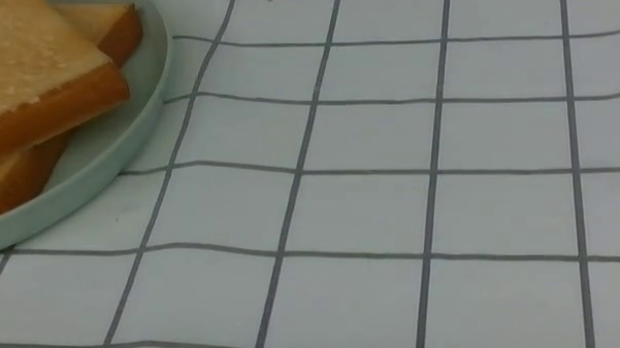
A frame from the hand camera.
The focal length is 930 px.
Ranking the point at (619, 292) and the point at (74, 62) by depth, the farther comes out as the point at (74, 62).
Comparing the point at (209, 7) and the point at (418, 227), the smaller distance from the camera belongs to the point at (418, 227).
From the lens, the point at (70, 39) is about 14 inches away.
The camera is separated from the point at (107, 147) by 13 inches.
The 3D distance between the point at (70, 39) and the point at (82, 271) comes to 3 inches.
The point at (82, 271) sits 12 inches from the camera.
